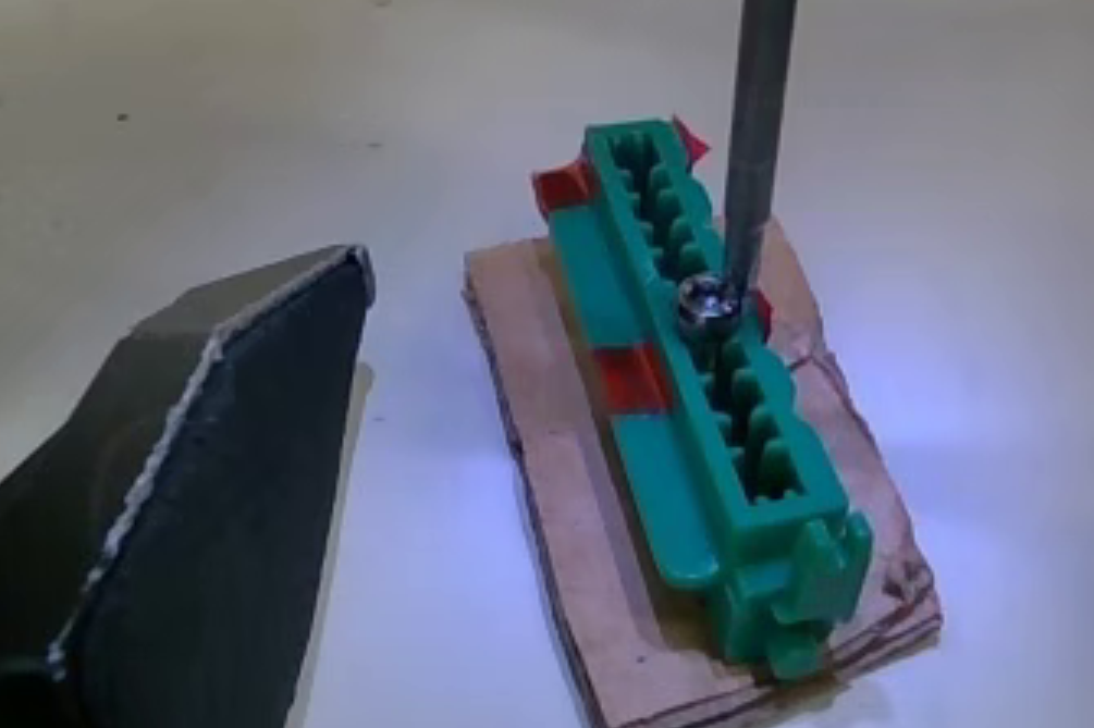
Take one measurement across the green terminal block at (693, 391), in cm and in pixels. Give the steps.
Actual span ≈ 4.7 cm
Opposite edges: (585, 148), (816, 667)
Apparent span = √((816 − 585)² + (667 − 148)²) = 568 px
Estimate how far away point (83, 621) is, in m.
0.059
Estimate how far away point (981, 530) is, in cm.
10.4
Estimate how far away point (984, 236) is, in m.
0.129
